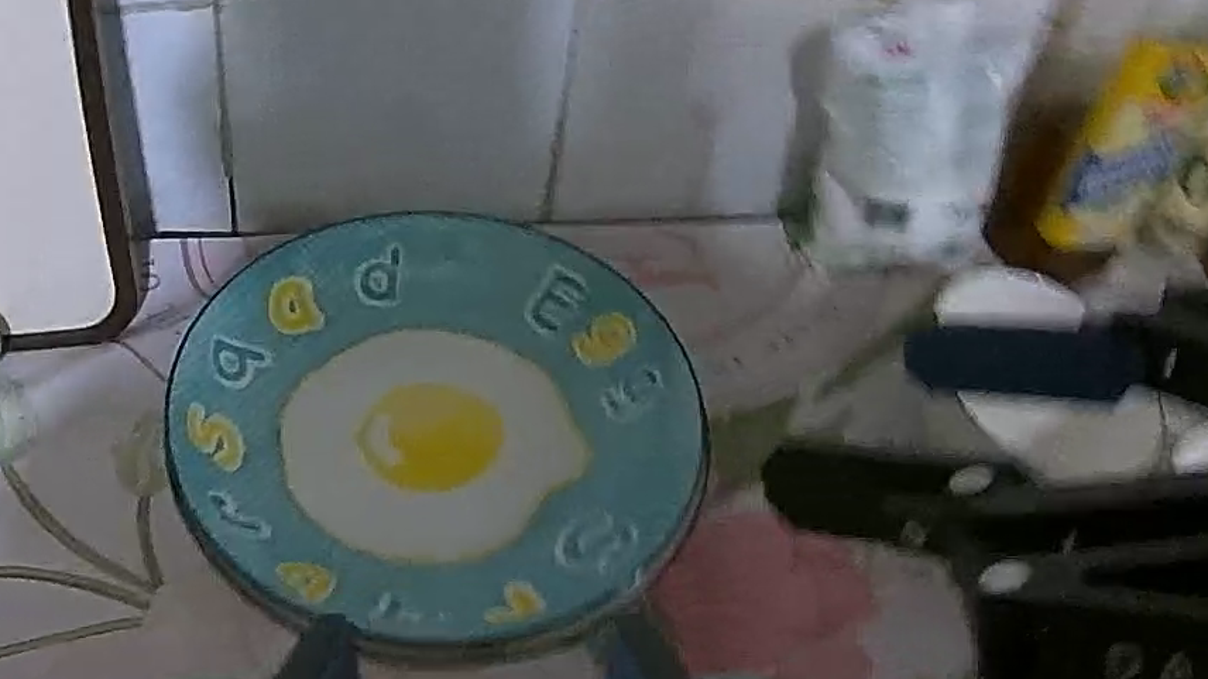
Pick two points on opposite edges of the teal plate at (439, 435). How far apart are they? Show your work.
Physical span: about 19.7 cm
Edges: (167, 435), (706, 435)
Span in the image = 706 - 167 = 539 px
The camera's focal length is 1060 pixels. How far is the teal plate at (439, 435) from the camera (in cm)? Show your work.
Depth = focal length * physical span / span in the image = 1060 * 19.7 / 539 = 38.7 cm
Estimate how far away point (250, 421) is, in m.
0.400
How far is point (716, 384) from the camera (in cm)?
45.7
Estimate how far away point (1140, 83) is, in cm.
42.0
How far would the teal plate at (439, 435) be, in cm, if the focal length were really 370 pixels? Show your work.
Depth = focal length * physical span / span in the image = 370 * 19.7 / 539 = 13.5 cm
